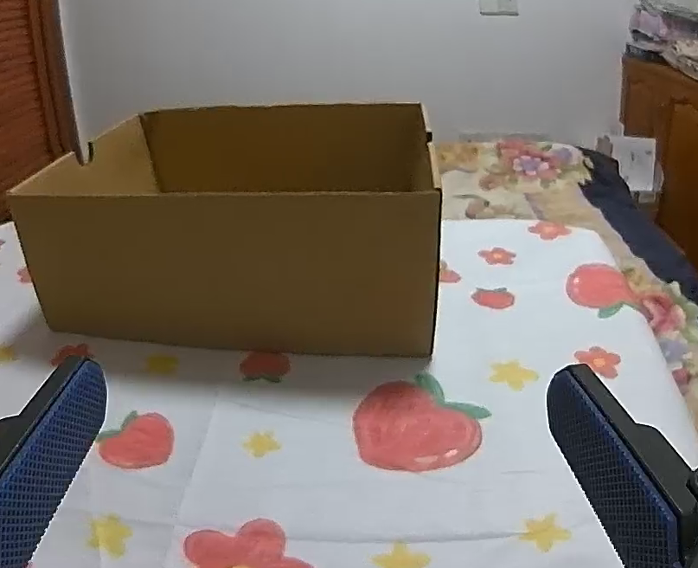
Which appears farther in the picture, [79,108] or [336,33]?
[79,108]

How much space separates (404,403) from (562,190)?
3.652 ft

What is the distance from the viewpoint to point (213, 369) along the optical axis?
356 millimetres

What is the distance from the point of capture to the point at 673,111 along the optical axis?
5.310ft

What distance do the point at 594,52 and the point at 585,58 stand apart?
5.0 cm

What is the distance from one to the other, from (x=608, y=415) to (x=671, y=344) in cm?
79.0

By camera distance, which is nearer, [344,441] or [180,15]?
[344,441]

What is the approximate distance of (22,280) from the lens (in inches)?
17.96

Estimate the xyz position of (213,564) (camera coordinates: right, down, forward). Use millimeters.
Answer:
(-63, 138, 227)

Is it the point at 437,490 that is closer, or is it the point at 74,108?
the point at 437,490

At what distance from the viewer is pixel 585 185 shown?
4.215ft

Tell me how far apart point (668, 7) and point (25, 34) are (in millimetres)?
2267

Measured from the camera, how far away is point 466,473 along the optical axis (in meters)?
0.27

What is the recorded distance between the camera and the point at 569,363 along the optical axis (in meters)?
0.34

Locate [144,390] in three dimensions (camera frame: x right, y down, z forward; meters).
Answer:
(-0.136, 0.075, 0.337)

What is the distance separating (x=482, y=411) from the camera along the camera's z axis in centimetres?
31.3

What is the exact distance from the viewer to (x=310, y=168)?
53.2cm

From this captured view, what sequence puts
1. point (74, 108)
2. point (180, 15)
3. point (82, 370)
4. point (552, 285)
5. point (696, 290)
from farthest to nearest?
point (74, 108) → point (180, 15) → point (696, 290) → point (552, 285) → point (82, 370)

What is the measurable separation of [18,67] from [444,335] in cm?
126.3

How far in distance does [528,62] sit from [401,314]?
205.6 cm

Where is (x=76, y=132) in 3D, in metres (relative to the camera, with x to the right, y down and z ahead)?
(-1.271, -0.676, 2.173)

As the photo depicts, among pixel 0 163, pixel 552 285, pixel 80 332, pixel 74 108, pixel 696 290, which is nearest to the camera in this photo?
pixel 80 332

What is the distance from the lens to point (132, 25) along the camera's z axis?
1988mm
